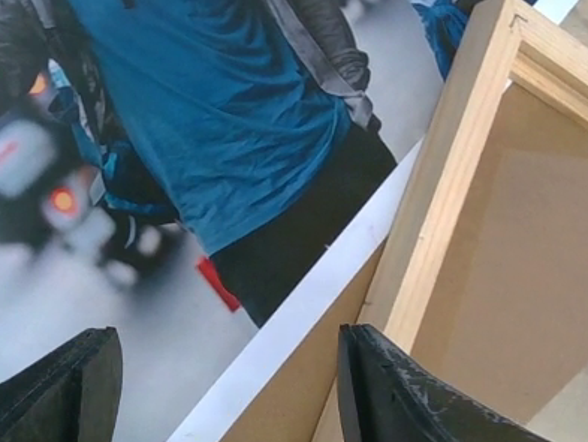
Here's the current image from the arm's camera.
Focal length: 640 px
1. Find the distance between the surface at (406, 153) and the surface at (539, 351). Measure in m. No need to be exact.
0.11 meters
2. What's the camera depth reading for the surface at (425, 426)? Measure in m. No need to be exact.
0.09 meters
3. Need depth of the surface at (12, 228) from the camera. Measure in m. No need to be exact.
0.21 meters
